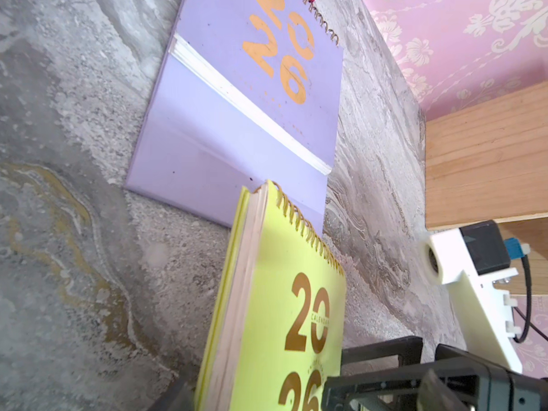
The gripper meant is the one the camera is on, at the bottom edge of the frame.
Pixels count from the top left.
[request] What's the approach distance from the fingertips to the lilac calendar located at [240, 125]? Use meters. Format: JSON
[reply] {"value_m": 0.145}
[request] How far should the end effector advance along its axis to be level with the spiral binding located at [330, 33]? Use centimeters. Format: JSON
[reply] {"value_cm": 28.2}
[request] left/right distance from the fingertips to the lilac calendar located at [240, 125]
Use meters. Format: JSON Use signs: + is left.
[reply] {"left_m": 0.045}
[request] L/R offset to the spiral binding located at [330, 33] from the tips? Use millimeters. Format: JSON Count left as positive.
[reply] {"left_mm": -23}
